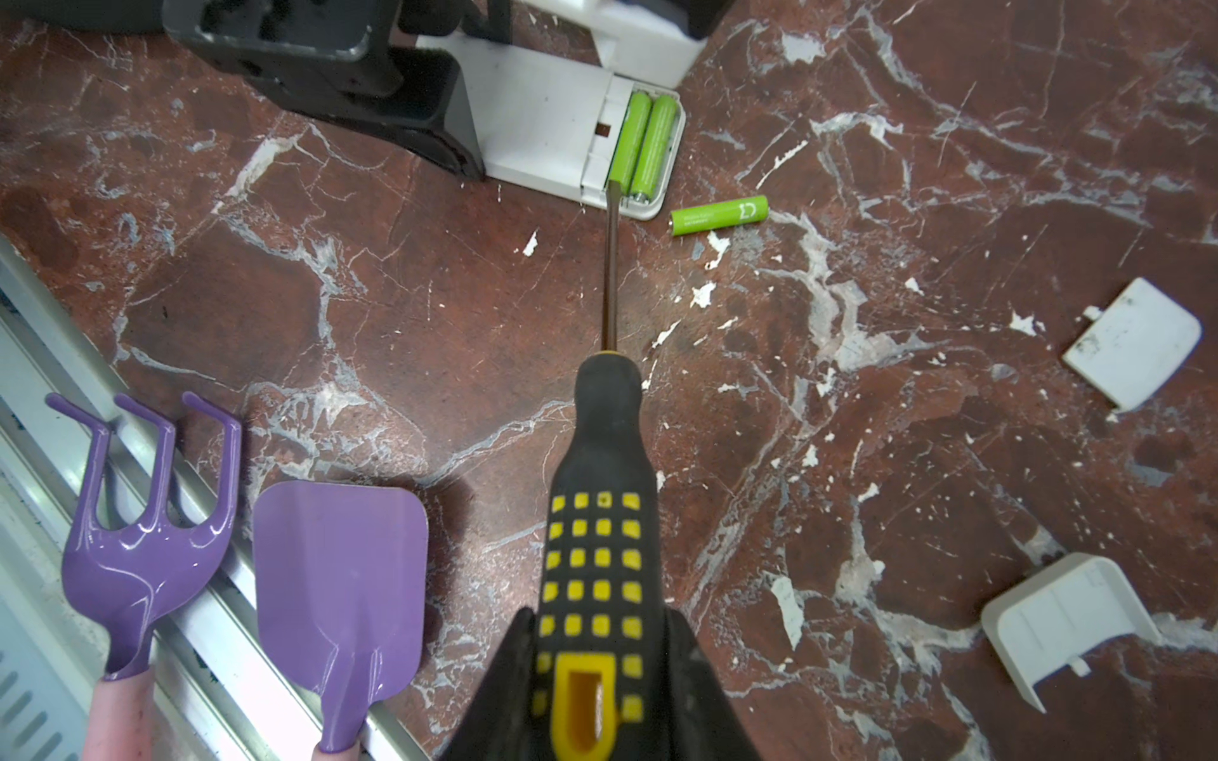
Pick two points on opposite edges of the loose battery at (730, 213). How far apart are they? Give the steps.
Physical span ≈ 4.4 cm
Opposite edges: (671, 224), (768, 207)
Span in the image = sqrt((768 - 671)^2 + (224 - 207)^2) = 98 px
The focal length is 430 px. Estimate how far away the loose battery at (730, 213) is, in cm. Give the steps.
Distance = focal length * physical span / span in the image = 430 * 4.4 / 98 = 19.3 cm
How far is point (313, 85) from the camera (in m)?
0.122
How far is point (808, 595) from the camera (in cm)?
18.4
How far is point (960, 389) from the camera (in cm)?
19.0
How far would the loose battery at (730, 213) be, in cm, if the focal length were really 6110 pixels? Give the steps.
Distance = focal length * physical span / span in the image = 6110 * 4.4 / 98 = 274.3 cm
